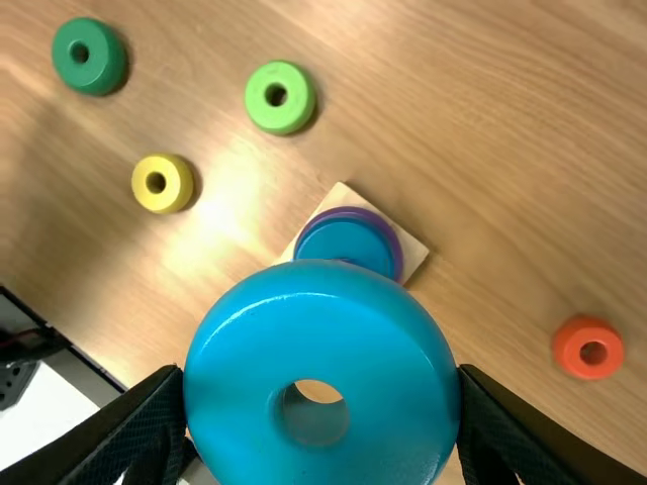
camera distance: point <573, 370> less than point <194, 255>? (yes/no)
Yes
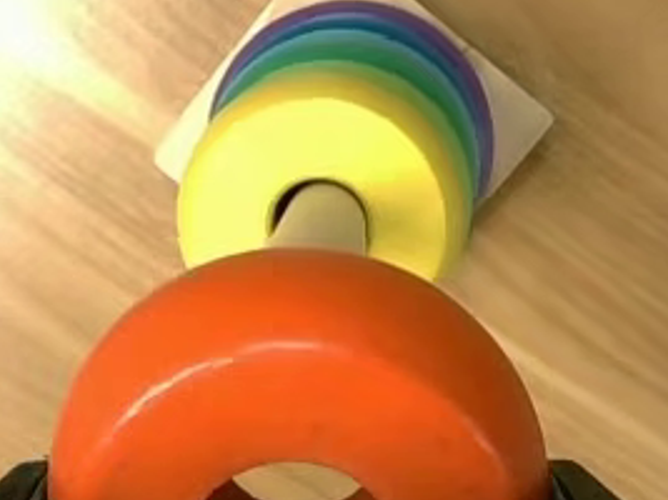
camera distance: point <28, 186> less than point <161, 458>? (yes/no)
No
